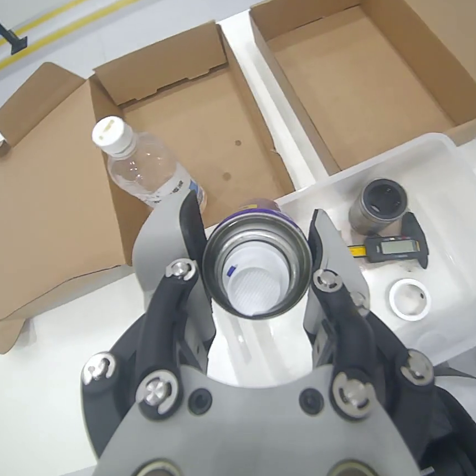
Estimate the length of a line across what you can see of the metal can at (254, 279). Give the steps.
True span ≈ 4.4 cm
Opposite edges: (247, 318), (267, 209)
Span in pixels = √((267 - 247)² + (318 - 209)²) = 111 px
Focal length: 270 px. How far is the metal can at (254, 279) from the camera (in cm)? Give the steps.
Distance = focal length · true span / span in pixels = 270 · 4.4 / 111 = 10.7 cm
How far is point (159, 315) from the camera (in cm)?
8.1
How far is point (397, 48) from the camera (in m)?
0.419
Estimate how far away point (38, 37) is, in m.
1.779
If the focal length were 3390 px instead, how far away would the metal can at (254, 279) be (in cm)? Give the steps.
Distance = focal length · true span / span in pixels = 3390 · 4.4 / 111 = 134.4 cm
